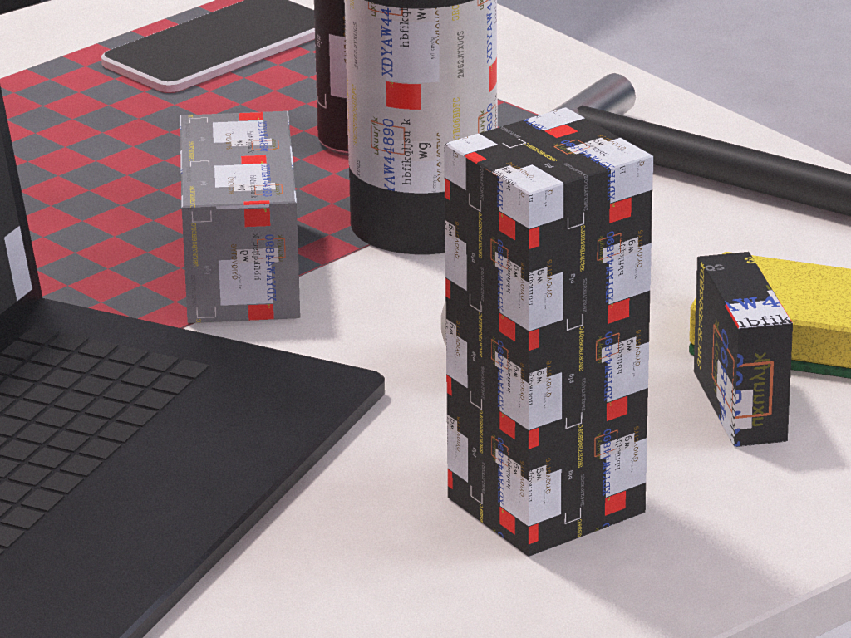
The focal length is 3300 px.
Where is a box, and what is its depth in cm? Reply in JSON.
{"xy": [548, 327], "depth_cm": 158.5}
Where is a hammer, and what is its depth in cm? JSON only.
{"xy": [710, 152], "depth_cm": 200.4}
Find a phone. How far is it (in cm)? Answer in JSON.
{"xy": [213, 44], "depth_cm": 219.7}
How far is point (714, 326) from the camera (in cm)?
175.0
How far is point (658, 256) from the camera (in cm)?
193.2
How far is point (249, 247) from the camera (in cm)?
184.2
